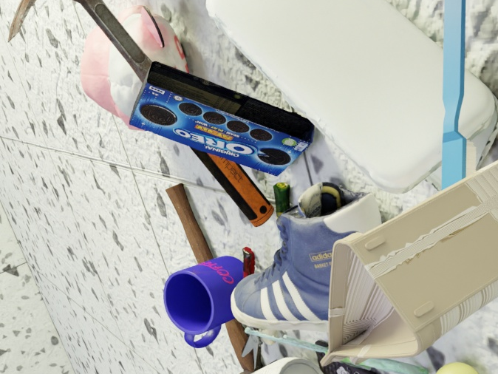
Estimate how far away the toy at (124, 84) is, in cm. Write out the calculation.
Opposite edges: (166, 20), (94, 102)
Real size ≈ 12.3 cm
Size in pixels = √((166 - 94)² + (102 - 20)²) = 109 px
Focal length ≈ 680 px
Distance = focal length × real size / size in pixels = 680 × 12.3 / 109 = 76.7 cm
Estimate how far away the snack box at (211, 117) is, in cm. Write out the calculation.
Opposite edges: (141, 90), (302, 151)
Real size ≈ 15.4 cm
Size in pixels = √((302 - 141)² + (151 - 90)²) = 172 px
Distance = focal length × real size / size in pixels = 680 × 15.4 / 172 = 60.9 cm
